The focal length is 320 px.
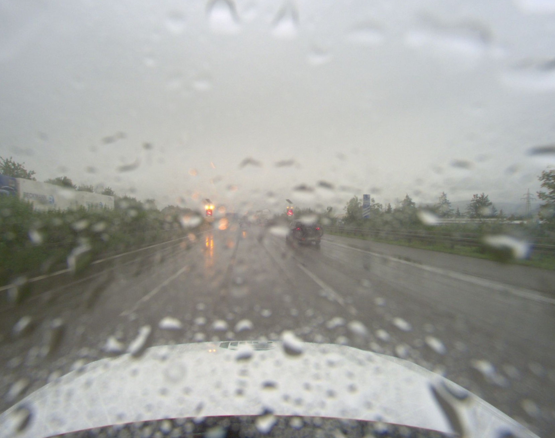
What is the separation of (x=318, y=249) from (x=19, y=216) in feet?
47.1

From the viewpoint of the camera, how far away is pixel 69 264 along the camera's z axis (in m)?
11.0

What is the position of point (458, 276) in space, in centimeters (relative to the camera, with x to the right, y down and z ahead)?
(476, 151, 935)

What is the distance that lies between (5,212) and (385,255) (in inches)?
1103

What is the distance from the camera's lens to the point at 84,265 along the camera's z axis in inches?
412

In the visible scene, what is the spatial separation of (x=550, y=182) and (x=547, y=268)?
37.3 feet

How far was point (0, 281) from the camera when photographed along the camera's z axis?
769cm

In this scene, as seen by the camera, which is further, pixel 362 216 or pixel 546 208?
pixel 362 216

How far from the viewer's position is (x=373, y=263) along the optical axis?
101 ft

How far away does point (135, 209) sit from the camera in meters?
20.4

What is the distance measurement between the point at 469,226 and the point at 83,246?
74.5ft

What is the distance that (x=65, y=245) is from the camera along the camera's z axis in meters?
10.8

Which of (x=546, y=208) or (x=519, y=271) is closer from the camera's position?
(x=519, y=271)

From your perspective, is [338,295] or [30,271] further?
[30,271]

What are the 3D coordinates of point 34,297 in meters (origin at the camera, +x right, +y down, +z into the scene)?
(-7.45, 2.38, 9.15)

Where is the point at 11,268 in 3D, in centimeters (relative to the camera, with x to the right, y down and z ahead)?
(-754, 139, 837)

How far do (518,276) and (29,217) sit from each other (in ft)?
45.8

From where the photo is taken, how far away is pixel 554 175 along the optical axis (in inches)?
769

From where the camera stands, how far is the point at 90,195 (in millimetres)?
30754

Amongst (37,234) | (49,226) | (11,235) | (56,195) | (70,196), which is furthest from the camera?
(70,196)

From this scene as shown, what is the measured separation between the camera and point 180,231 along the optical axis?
31387mm

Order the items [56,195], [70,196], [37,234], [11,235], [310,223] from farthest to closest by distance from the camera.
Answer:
1. [70,196]
2. [56,195]
3. [310,223]
4. [37,234]
5. [11,235]

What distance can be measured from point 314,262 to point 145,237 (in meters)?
10.8
